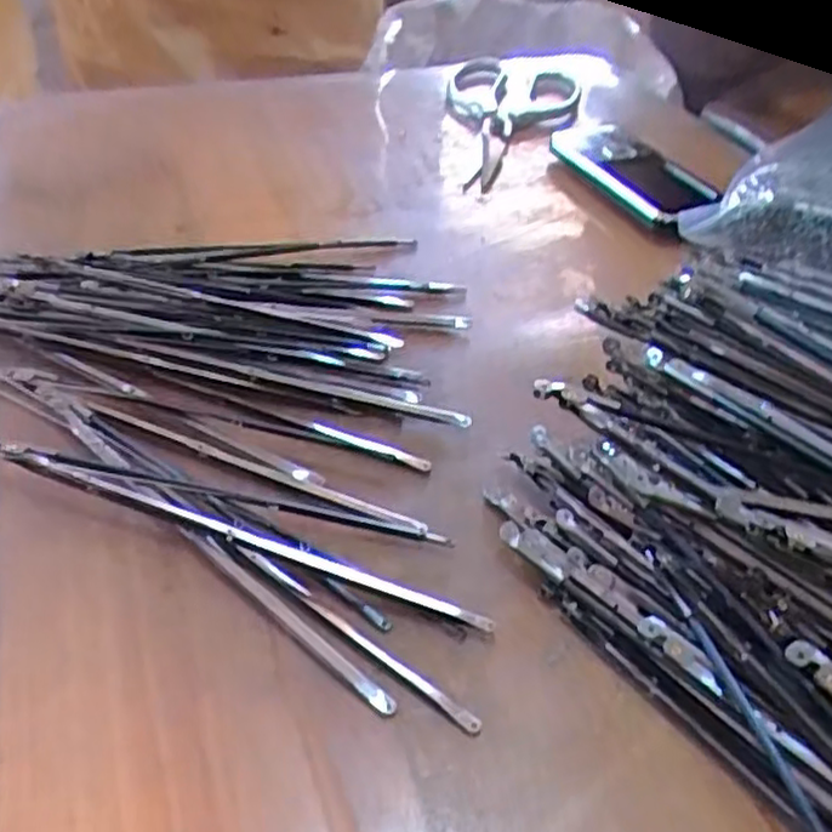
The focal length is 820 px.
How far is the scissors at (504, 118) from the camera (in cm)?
57.5
